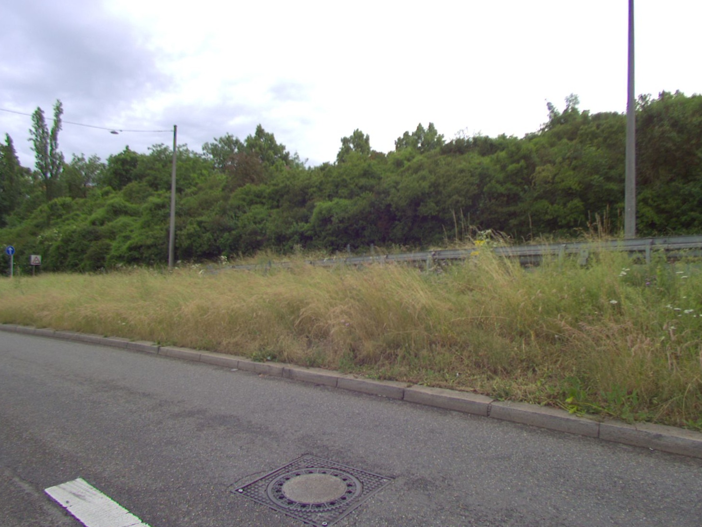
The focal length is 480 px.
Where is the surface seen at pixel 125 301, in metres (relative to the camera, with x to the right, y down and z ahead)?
(-5.59, 0.90, 11.61)

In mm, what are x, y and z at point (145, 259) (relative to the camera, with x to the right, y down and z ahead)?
(-17291, -336, 39427)

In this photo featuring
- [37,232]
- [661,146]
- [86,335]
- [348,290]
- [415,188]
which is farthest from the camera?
[37,232]

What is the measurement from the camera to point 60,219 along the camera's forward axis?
2066 inches

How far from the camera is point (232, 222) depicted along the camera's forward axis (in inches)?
1414

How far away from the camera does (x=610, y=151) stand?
2260 cm

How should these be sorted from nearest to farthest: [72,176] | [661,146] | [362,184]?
[661,146], [362,184], [72,176]

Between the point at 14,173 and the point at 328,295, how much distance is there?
8341 cm

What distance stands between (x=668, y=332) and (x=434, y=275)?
164 inches

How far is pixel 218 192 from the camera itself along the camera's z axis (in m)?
43.9

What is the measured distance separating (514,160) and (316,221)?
12.5 metres

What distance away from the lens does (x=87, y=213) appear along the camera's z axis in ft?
179

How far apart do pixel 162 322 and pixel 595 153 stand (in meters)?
20.3

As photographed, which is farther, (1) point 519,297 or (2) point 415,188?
(2) point 415,188

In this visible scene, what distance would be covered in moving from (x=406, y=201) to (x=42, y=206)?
61054 millimetres

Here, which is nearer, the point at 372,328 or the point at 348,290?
the point at 372,328

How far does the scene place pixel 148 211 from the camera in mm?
42642

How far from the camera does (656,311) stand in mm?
5299

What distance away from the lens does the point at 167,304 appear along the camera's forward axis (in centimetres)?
1061

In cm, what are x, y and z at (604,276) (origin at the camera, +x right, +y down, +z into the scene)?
(332, 17, 632)

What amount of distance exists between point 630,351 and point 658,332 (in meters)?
0.60

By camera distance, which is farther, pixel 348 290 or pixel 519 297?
pixel 348 290

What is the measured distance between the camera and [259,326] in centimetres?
840
